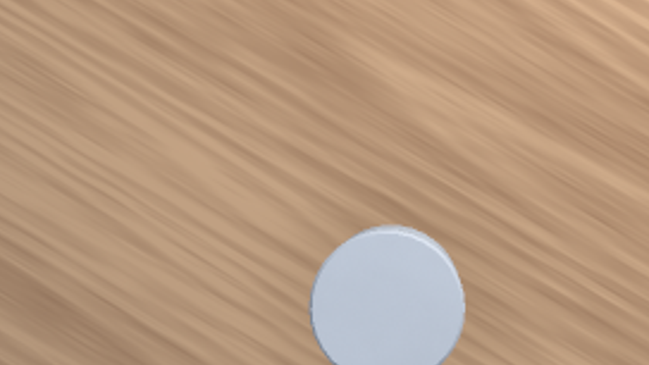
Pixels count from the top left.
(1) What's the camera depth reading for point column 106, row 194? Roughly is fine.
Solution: 41 centimetres
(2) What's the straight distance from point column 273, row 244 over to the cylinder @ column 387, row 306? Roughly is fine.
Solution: 7 centimetres
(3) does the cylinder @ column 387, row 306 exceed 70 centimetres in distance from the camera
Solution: no
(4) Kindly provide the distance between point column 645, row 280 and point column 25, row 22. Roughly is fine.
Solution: 28 centimetres
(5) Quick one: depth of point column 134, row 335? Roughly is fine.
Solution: 41 centimetres
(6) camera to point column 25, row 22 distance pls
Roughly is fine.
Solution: 42 centimetres
